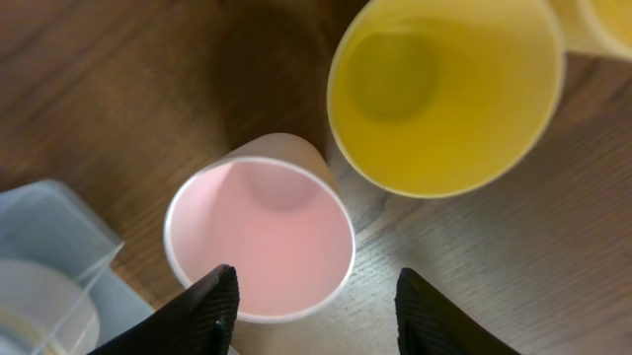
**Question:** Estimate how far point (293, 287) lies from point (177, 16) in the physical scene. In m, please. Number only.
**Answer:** 0.157

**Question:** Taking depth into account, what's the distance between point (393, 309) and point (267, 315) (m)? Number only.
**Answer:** 0.139

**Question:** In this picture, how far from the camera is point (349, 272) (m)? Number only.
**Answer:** 0.129

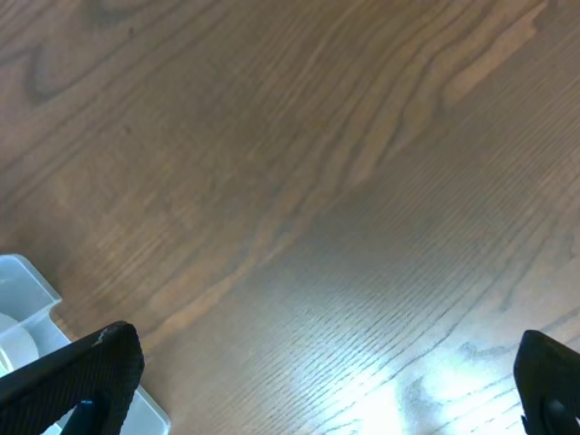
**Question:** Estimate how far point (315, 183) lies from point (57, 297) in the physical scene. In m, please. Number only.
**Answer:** 0.277

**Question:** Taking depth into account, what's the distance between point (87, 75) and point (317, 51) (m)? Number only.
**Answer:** 0.211

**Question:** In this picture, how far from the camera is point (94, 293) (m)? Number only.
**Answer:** 0.398

